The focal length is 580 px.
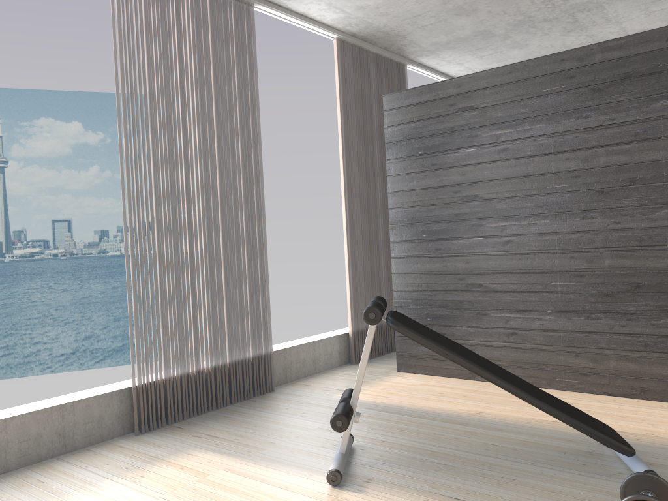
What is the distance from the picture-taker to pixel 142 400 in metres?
3.27

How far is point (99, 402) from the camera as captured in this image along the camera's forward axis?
3.16m

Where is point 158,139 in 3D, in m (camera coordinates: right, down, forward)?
(-1.05, -0.66, 3.47)

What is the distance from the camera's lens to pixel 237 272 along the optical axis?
12.7 ft

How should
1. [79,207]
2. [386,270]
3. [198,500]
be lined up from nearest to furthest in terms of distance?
[198,500] < [386,270] < [79,207]

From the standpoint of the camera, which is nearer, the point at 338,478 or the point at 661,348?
the point at 338,478

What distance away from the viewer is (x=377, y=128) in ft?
17.1

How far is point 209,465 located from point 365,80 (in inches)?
140

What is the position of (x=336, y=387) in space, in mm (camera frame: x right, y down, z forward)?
(16, 971, 4089)

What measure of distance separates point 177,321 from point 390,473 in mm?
1652

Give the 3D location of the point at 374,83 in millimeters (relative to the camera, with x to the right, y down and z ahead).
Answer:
(361, -1499, 5202)

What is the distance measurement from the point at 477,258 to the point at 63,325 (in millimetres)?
30399

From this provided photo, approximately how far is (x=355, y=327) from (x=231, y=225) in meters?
1.55

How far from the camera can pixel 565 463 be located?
8.33ft

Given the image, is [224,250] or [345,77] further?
[345,77]

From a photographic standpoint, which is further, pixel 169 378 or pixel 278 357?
pixel 278 357

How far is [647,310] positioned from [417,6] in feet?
8.76

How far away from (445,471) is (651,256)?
184cm

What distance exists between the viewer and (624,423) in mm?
3025

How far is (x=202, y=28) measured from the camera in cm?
374

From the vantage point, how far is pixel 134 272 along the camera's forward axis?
326 centimetres

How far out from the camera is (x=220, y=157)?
3.77m

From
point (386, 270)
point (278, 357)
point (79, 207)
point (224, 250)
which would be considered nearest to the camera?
point (224, 250)
